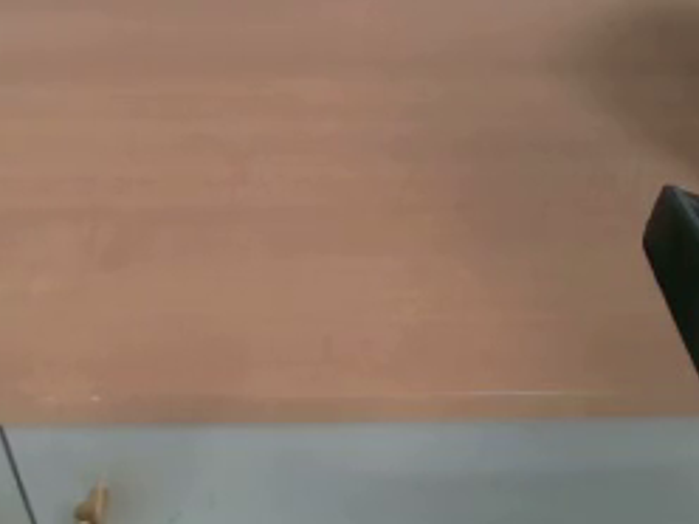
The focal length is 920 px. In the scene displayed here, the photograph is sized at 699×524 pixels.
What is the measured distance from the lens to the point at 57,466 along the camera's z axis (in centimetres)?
41.1

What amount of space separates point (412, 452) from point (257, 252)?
121 millimetres

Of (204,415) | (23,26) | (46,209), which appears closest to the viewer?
(204,415)

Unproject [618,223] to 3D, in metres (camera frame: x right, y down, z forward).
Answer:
(0.135, -0.020, 0.487)

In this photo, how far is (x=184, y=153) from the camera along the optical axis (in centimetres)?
50.8

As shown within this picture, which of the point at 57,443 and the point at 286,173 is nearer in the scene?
the point at 57,443

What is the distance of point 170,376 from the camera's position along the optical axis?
0.391 m

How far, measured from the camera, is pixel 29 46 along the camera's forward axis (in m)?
0.581

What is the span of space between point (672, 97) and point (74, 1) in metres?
0.398

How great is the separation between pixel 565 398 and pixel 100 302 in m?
0.211

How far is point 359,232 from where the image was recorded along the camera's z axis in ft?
1.534

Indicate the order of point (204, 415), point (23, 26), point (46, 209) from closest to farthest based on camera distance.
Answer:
point (204, 415) → point (46, 209) → point (23, 26)

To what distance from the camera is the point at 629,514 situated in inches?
19.55

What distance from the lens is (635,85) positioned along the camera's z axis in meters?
0.587

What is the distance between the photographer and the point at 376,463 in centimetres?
43.5

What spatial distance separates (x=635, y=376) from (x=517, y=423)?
57mm

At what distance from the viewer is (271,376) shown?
39.6cm

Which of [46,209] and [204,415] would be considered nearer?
[204,415]

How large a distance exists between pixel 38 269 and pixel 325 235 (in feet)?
0.469

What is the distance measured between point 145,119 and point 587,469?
305mm

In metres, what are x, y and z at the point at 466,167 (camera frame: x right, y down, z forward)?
(0.062, -0.052, 0.513)

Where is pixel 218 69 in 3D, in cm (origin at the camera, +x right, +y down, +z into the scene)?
(-8.3, -12.2, 57.3)

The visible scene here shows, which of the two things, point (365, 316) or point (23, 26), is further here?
point (23, 26)
